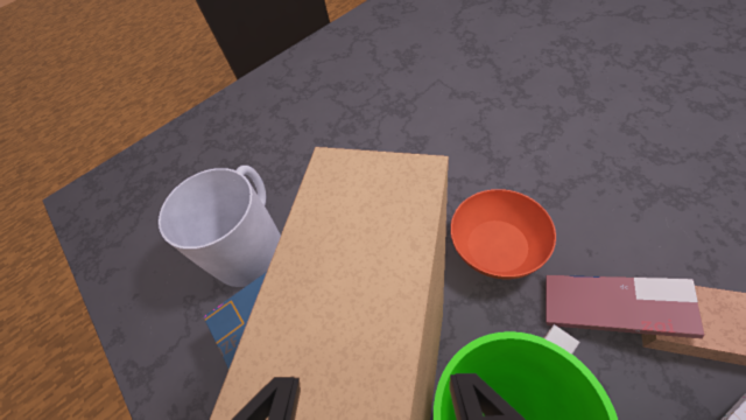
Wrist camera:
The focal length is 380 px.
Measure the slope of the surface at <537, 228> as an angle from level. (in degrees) 58°
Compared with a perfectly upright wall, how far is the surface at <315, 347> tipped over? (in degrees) 90°
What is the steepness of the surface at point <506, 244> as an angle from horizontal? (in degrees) 0°
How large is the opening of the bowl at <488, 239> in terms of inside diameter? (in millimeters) 102 millimetres
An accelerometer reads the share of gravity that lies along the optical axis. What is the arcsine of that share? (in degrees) 56°
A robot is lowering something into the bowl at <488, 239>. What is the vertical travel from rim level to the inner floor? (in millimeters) 34 millimetres
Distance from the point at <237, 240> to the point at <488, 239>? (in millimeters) 271 millimetres
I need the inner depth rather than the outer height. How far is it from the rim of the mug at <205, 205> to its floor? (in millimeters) 104 millimetres
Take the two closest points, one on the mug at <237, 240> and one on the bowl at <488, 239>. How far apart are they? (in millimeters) 199 millimetres
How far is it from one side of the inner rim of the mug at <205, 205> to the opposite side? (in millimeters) 94 millimetres
